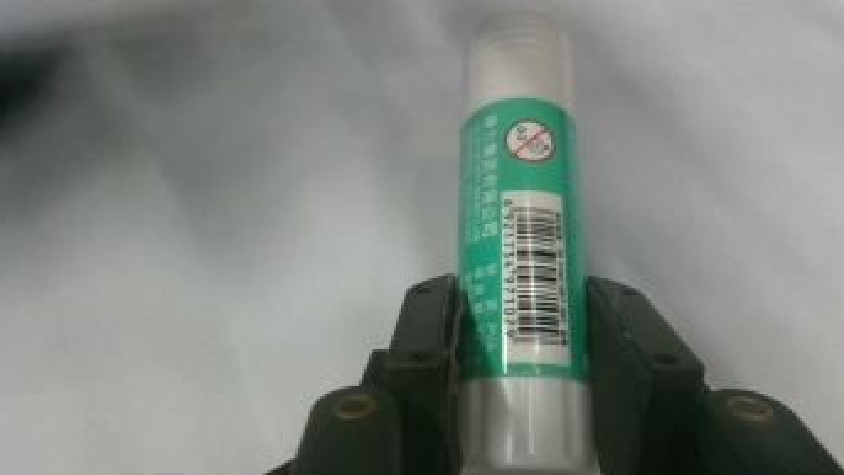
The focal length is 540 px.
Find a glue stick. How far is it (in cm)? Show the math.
Pixel: (525, 185)
Edges: (458, 247), (578, 242)
Size in the image = sqrt((578 - 458)^2 + (247 - 242)^2) = 120 px
Physical size ≈ 1.9 cm
Distance from the camera = focal length * physical size / size in the image = 540 * 1.9 / 120 = 8.6 cm
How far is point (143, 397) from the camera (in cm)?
12.8
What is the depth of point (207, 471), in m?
0.122
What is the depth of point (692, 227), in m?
0.147
